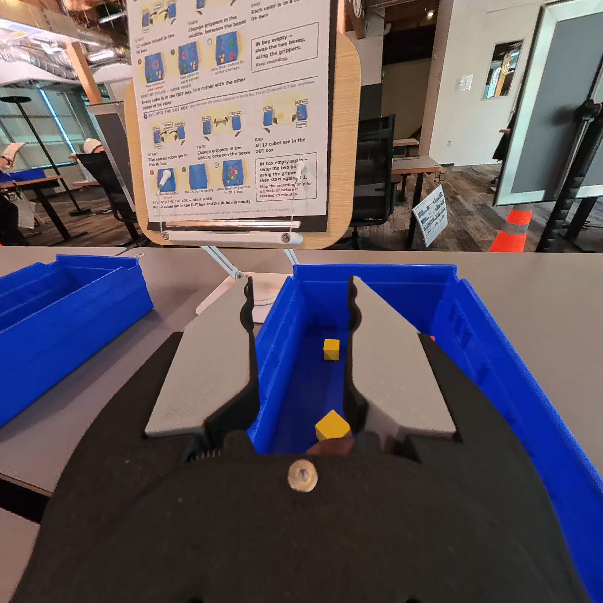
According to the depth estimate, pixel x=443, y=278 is 32.5 centimeters from the camera.
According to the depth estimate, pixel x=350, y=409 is 7.5 centimeters from the camera.
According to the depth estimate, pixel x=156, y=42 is 33.7 centimeters from the camera.
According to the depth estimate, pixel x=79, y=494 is 5.0 centimeters from the camera.
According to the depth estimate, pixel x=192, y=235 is 35.9 centimeters from the camera.
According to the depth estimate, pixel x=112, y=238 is 351.8 centimeters from the camera.
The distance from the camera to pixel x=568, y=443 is 14.1 centimeters.
